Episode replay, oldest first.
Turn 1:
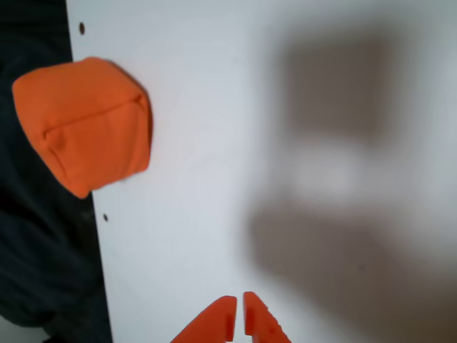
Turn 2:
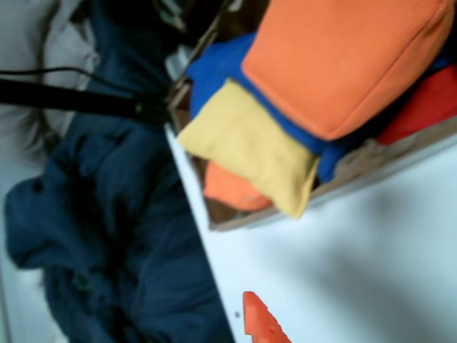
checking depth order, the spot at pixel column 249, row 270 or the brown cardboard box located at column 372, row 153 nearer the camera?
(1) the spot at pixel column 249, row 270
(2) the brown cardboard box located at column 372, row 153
2

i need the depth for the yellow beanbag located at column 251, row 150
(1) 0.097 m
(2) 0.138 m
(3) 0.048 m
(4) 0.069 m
2

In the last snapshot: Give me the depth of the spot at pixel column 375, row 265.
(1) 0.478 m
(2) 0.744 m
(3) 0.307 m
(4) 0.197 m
4

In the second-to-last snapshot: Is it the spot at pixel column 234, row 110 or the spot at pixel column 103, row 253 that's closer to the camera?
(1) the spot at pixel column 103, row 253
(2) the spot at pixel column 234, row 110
2

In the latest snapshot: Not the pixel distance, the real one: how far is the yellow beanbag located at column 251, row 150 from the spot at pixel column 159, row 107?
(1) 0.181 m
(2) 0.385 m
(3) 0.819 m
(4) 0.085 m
1

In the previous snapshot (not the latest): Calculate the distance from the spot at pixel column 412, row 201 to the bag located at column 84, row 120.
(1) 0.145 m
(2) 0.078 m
1

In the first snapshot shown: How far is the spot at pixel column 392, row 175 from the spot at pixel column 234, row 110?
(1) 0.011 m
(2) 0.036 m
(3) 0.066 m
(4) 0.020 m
3

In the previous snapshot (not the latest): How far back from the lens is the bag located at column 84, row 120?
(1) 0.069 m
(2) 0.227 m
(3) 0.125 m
3

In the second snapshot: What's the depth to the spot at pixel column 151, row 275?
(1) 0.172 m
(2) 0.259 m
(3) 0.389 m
3

